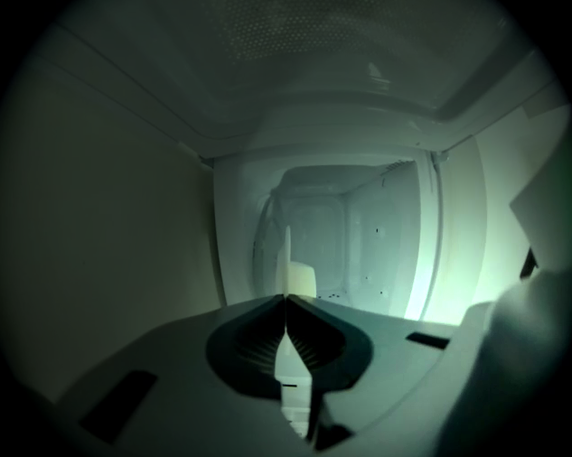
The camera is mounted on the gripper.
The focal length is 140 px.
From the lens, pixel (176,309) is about 0.09 meters away.
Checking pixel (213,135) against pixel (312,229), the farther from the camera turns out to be pixel (312,229).
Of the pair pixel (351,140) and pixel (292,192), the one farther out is pixel (292,192).
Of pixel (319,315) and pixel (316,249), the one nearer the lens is pixel (319,315).
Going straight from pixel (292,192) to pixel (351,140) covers 0.23 meters.
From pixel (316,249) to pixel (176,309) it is 0.30 meters.
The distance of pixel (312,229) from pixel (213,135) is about 0.29 meters.
